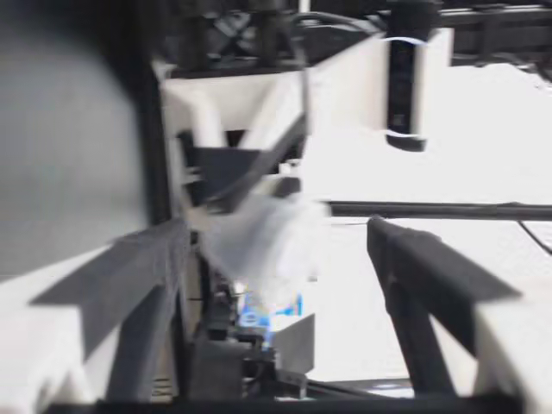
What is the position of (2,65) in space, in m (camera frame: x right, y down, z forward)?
(-0.166, -0.079, 0.314)

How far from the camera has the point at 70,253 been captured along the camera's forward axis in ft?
1.336

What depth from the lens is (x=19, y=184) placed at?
33.6 centimetres

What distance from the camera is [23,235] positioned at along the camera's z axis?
0.343 m

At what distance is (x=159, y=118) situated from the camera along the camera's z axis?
577 mm

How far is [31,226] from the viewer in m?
0.351

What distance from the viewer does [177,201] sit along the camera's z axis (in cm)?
64.6

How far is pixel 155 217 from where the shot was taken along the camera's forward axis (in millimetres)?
605

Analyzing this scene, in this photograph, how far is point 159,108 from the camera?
0.574 metres

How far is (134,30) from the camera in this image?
52.5 centimetres
